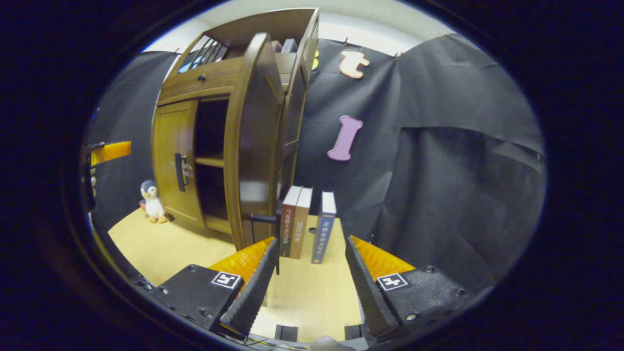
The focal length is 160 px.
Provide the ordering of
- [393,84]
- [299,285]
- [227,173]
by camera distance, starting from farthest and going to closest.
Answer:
[393,84]
[299,285]
[227,173]

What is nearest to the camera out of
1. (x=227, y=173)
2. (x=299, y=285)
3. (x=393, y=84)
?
(x=227, y=173)

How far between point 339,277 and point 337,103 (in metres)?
0.966

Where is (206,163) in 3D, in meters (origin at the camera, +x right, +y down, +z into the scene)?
(-0.321, -0.056, 0.391)

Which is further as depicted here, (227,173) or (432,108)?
(432,108)

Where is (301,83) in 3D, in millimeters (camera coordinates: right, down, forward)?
(-38, -349, 409)

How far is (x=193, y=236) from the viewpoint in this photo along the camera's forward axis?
500 millimetres

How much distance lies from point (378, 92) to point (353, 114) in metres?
0.259

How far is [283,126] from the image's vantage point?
0.347m

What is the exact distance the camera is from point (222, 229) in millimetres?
482

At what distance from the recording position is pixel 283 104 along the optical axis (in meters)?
0.325

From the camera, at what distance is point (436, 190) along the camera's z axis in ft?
1.636

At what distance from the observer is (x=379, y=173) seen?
0.927 meters

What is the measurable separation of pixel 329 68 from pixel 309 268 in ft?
3.815

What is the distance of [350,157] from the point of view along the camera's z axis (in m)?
0.900

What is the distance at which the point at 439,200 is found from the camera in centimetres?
46.8

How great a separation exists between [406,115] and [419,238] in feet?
2.422

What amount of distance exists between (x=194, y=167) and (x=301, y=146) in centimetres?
59.7

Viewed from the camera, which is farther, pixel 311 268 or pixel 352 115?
pixel 352 115

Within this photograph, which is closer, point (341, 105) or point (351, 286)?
point (351, 286)

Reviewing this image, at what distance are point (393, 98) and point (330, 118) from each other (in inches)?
18.31

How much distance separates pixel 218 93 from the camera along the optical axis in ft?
0.991

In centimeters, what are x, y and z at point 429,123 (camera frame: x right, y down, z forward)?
(53.8, -29.1, 52.3)
